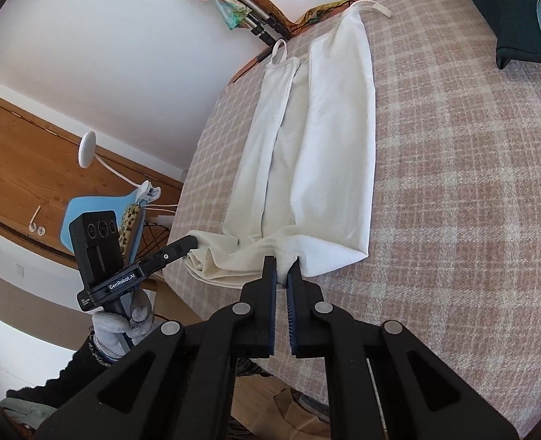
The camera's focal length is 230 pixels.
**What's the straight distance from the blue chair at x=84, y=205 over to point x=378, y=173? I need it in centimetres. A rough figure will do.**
117 cm

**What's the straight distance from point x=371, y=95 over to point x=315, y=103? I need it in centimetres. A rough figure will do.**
7 cm

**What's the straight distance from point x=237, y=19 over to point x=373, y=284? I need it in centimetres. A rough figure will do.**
56 cm

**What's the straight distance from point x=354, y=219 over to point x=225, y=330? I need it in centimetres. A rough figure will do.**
13 cm

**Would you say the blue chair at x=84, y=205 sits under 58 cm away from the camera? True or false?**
false

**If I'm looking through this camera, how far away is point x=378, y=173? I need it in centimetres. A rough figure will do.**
17 cm

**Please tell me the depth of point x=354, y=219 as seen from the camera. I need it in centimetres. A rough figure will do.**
16 cm

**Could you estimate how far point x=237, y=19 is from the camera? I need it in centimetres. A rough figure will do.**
36 cm

